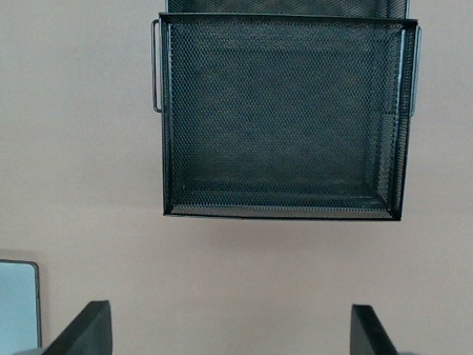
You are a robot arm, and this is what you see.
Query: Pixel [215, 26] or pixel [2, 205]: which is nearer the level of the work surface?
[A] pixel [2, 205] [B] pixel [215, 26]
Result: A
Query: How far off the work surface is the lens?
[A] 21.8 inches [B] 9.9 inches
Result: A
